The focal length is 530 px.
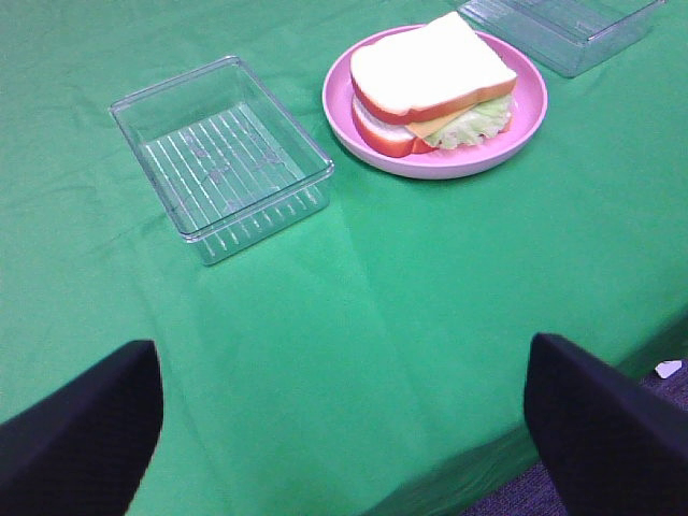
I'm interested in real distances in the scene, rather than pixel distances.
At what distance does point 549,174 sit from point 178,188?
0.335 metres

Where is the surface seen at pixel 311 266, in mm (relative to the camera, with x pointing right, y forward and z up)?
(-25, 428, -25)

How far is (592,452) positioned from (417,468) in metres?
0.262

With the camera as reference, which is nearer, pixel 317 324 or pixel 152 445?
pixel 152 445

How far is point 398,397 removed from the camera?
360mm

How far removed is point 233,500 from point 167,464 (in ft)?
0.164

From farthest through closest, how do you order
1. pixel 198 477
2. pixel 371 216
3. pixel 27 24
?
pixel 27 24, pixel 371 216, pixel 198 477

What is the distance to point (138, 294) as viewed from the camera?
420 mm

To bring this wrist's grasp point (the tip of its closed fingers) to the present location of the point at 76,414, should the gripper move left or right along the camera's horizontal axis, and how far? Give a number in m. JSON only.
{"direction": "left", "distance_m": 0.042}

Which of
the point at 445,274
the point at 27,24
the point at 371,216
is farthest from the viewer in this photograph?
the point at 27,24

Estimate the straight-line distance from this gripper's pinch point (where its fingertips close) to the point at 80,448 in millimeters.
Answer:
55

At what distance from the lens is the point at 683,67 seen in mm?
557

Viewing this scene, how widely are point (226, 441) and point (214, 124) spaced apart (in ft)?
1.040

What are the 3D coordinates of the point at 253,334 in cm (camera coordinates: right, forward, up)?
(-6.6, 39.4, -7.4)

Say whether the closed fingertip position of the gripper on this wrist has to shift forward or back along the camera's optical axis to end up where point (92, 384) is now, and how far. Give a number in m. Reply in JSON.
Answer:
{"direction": "back", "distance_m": 0.026}

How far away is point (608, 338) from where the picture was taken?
1.248 ft

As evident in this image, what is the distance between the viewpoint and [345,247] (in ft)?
1.436

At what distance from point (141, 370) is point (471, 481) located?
1.057ft

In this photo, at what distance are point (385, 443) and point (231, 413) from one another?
104 millimetres

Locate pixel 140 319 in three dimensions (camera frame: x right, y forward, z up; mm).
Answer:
(-153, 406, -65)

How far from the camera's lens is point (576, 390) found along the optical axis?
99 mm

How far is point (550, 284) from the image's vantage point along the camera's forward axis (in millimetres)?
408

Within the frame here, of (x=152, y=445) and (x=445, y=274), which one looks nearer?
(x=152, y=445)

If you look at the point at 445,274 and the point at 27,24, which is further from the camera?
the point at 27,24

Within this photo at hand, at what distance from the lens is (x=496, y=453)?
1.186 ft

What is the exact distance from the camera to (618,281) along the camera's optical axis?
40.7cm

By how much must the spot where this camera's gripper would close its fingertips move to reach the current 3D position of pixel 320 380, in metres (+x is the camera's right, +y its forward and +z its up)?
(-0.015, 0.249, -0.070)
